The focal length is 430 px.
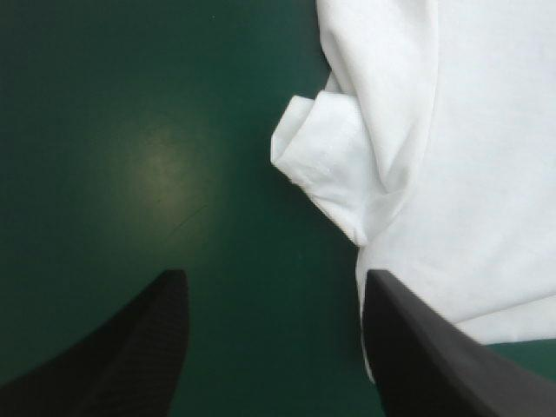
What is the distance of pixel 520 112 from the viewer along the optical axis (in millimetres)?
199

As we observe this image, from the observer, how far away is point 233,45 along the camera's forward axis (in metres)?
0.218

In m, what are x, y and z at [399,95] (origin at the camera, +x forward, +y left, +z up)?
(0.193, -0.056, 0.041)

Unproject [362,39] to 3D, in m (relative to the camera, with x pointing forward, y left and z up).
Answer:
(0.191, -0.039, 0.065)

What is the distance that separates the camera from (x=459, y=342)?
0.265 feet

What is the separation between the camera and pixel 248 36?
0.217m

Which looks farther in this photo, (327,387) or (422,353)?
(327,387)

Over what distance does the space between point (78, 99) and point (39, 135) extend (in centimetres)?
3.2

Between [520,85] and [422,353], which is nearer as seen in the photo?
[422,353]

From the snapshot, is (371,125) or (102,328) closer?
(102,328)

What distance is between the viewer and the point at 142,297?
0.322 feet

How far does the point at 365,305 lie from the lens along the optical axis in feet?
0.378

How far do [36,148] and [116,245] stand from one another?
0.072 metres

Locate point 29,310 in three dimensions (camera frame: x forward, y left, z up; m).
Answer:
(0.264, 0.149, -0.075)

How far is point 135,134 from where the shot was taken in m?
0.235

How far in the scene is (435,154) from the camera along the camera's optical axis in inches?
8.09

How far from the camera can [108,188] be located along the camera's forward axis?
243mm

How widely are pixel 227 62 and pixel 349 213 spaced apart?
0.323ft

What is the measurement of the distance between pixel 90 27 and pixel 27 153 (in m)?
0.081

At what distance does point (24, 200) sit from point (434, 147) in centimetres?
22.9

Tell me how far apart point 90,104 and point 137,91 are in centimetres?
2.9
